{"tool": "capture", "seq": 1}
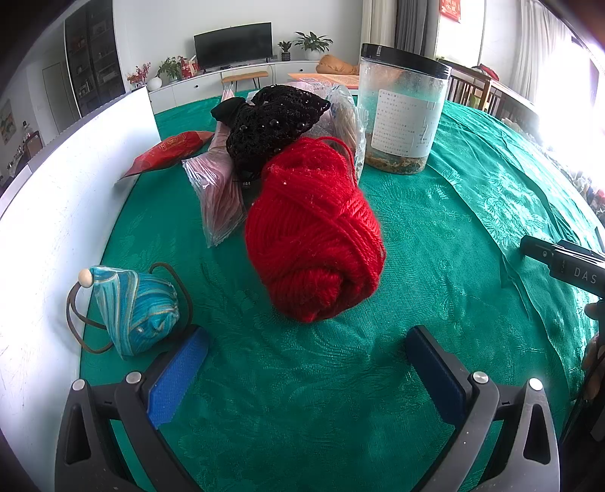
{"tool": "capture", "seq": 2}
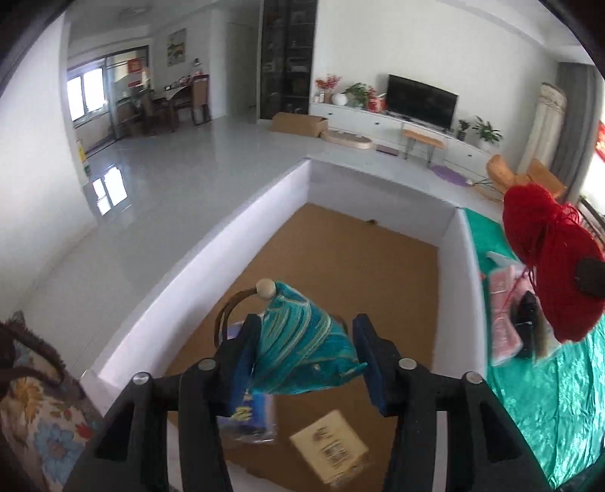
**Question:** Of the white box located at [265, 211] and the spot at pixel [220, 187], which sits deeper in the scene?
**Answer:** the spot at pixel [220, 187]

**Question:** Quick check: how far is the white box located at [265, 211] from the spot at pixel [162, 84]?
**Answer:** 529.6 centimeters

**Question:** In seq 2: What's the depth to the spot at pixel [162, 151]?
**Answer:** 248.9 centimeters

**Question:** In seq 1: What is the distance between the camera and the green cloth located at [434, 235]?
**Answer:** 16.9 centimeters

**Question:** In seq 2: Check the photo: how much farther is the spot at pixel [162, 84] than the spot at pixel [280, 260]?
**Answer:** 269.1 centimeters

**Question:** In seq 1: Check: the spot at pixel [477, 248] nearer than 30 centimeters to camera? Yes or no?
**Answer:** yes

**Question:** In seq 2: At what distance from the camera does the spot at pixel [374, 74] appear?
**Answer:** 230.9 centimeters

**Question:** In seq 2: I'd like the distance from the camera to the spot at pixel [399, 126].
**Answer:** 249.8 centimeters

